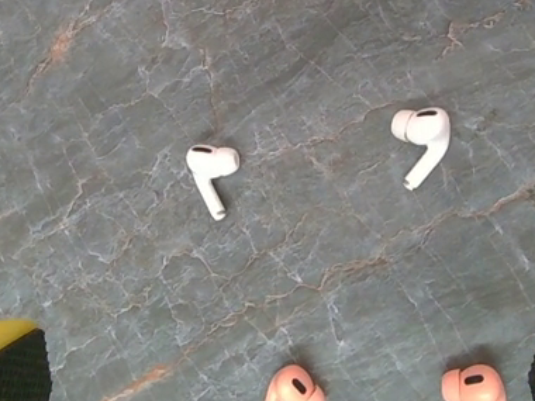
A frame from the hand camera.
Question: Please state the horizontal and vertical adjustment that aligns the gripper's axis with the pink earbud near [473, 389]. (in millimetres)
Answer: Move the gripper 66 mm right and 93 mm down.

Question: Work out how far left or right the white earbud near [211, 163] is from the claw. (in millimetres)
Answer: About 33 mm left, I think.

Question: How far does the arm still need to advance before the fingertips are even with the pink earbud near [473, 389], in millimetres?
Answer: It's 68 mm.

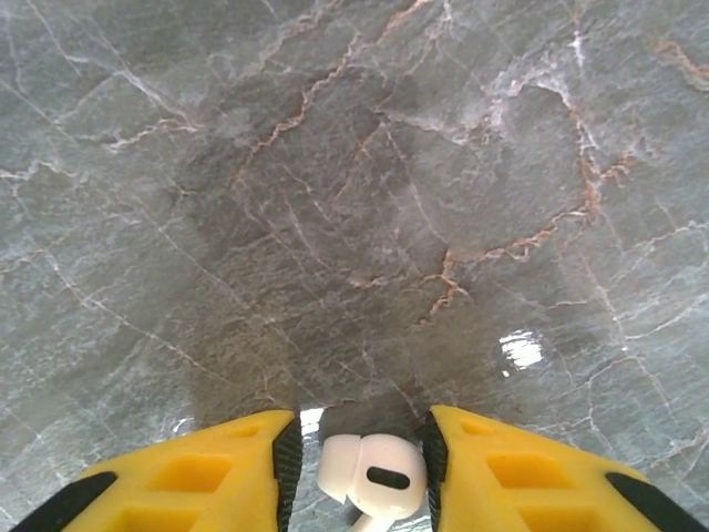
Question: Please state the horizontal and vertical adjustment that aligns the gripper's axis with the small white stemmed earbud near [378, 470]. (in millimetres)
Answer: Move the gripper 3 mm right and 1 mm down.

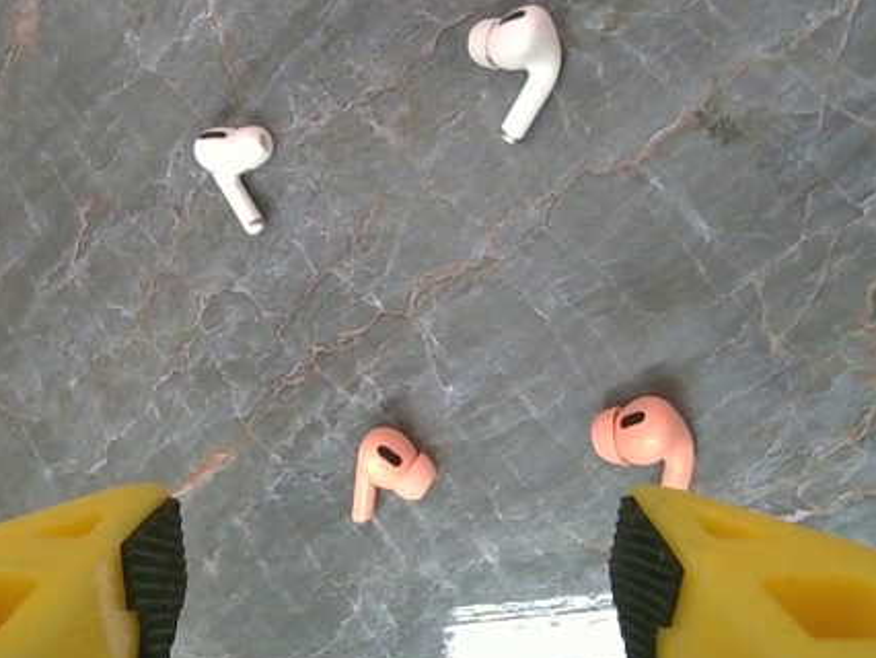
Question: Please state the horizontal and vertical adjustment that aligns the gripper's axis with the white earbud near [513, 42]. (in millimetres)
Answer: Move the gripper 28 mm right and 27 mm up.

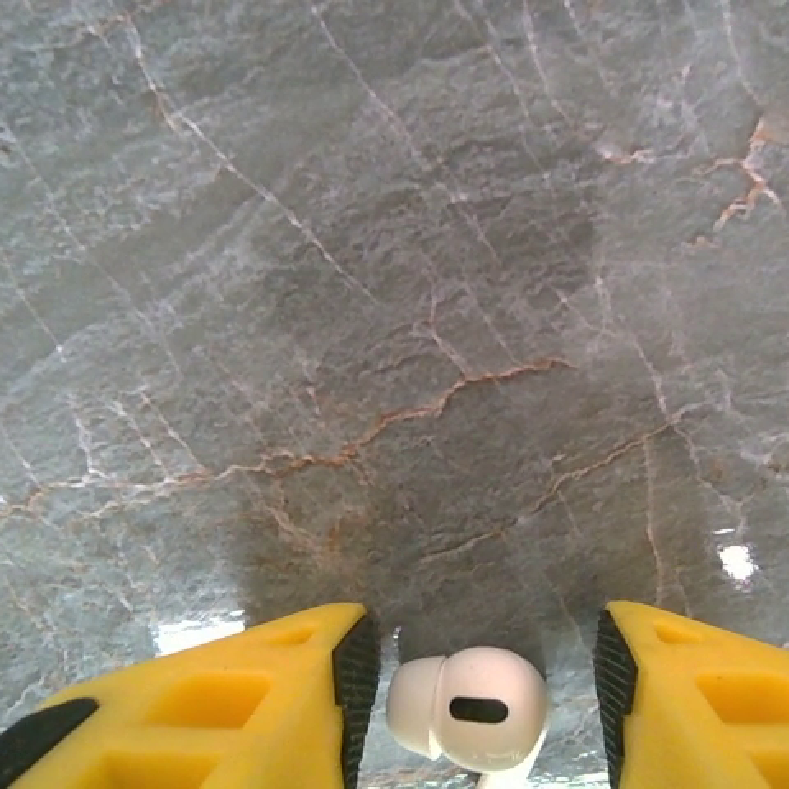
Question: Please state the horizontal and vertical adjustment that aligns the gripper's axis with the white earbud near [470, 705]. (in millimetres)
Answer: Move the gripper 2 mm left and 2 mm down.

